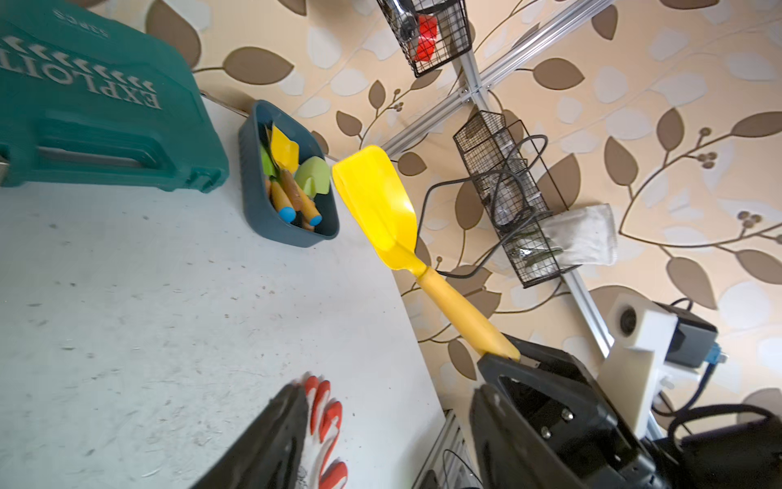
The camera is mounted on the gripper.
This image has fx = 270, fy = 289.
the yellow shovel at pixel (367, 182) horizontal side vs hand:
left
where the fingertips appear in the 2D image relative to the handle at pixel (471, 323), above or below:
below
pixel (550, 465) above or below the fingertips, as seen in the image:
below
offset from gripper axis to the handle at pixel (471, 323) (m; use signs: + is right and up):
(0.066, -0.067)
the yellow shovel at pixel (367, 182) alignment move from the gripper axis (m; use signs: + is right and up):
(-0.017, 0.031)
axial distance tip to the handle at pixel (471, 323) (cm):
10.9
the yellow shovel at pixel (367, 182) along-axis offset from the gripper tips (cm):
15.3
